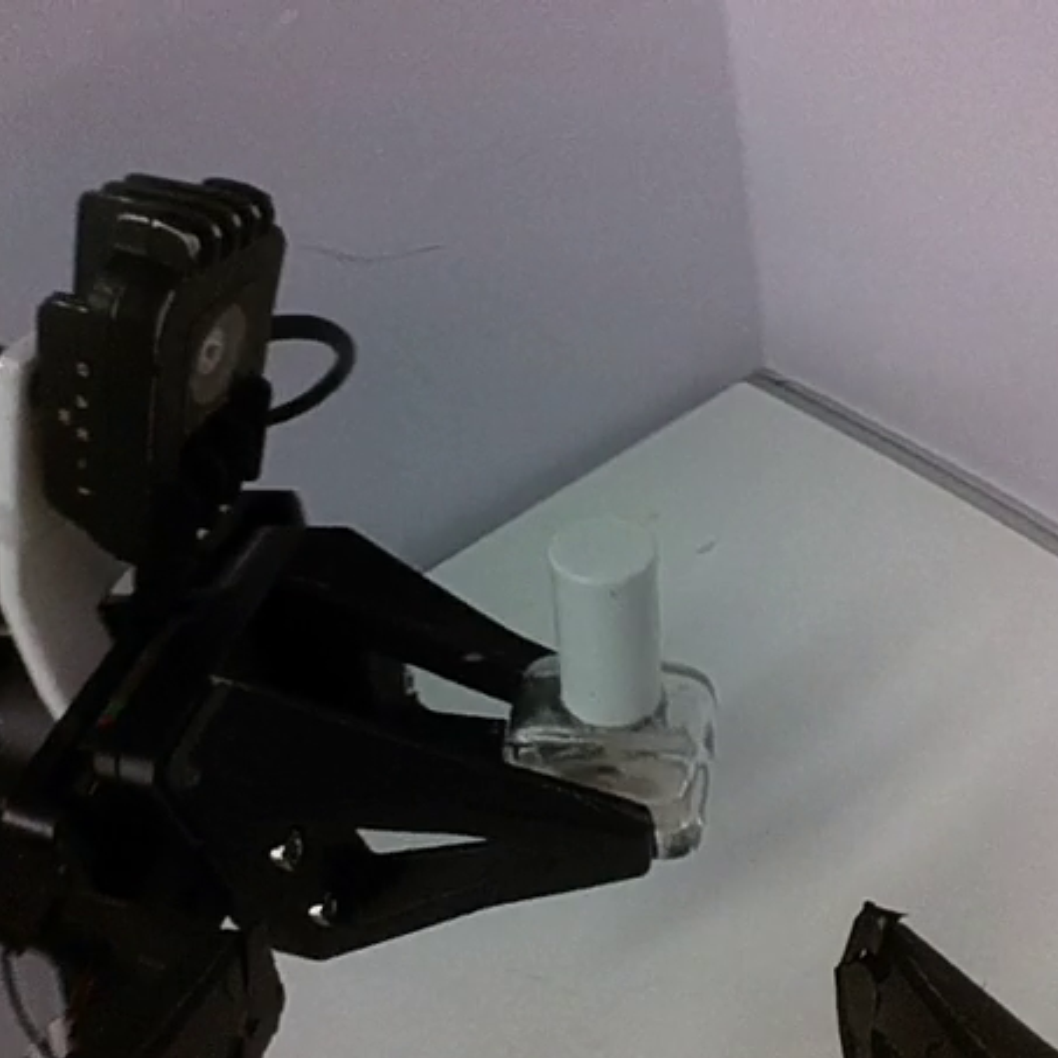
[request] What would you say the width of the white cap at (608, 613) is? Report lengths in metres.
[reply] Approximately 0.015 metres.
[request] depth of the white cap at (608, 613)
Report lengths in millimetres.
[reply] Approximately 113 millimetres.
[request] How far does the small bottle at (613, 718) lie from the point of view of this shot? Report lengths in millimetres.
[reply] Approximately 123 millimetres.
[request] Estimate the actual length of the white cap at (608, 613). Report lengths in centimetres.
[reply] Approximately 3.2 centimetres.
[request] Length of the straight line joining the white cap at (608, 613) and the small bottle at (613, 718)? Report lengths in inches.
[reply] Approximately 0.8 inches.
